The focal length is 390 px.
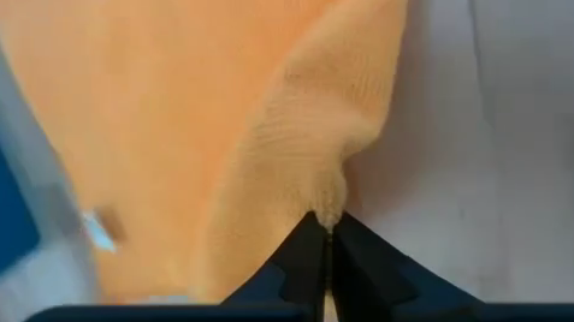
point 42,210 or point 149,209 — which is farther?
point 42,210

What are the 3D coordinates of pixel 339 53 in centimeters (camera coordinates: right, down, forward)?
(1.5, -3.0, 10.9)

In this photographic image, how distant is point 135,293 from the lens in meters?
0.224

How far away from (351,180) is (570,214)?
64mm

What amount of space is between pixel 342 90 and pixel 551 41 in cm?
5.4

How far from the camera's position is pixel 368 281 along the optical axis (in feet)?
0.220

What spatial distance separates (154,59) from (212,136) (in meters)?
0.038

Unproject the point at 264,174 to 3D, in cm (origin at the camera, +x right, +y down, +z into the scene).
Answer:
(-0.7, 0.4, 12.5)

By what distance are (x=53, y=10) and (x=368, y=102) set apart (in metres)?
0.148

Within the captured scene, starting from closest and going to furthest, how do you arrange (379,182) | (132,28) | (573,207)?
(573,207), (379,182), (132,28)

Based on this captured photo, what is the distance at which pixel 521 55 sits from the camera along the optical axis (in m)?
0.100

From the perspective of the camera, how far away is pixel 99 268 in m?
0.235

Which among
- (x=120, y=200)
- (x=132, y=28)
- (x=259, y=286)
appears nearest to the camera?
(x=259, y=286)

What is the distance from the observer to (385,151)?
12.7cm

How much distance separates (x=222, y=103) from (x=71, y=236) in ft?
0.525

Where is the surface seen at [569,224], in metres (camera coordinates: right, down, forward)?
(0.080, 0.018, 0.109)

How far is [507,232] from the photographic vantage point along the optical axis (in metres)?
0.118

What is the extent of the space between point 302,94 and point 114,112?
104mm

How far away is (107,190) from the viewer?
0.656 feet

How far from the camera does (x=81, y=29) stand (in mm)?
167

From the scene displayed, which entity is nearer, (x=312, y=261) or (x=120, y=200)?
(x=312, y=261)

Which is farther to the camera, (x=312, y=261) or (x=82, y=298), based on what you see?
(x=82, y=298)

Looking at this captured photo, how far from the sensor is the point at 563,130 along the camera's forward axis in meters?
0.102
